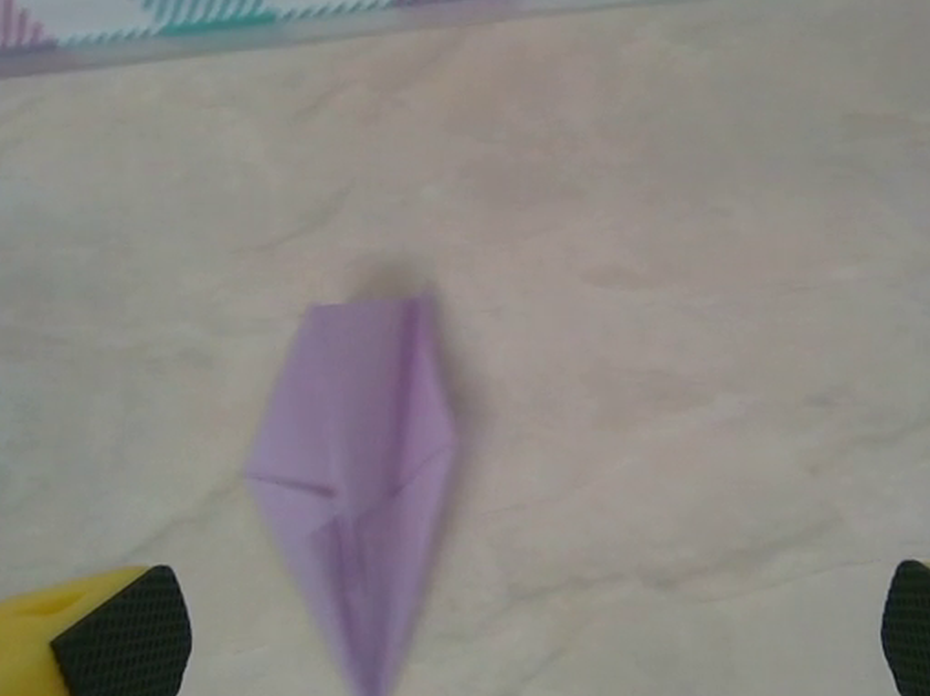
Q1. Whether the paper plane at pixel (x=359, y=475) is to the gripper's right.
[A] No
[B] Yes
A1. [A]

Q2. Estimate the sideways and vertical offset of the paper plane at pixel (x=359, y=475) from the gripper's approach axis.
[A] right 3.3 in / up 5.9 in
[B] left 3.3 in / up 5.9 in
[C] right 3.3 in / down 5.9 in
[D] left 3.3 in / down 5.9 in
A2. [D]

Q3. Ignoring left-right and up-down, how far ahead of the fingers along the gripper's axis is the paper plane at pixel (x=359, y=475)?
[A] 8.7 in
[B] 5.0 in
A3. [A]

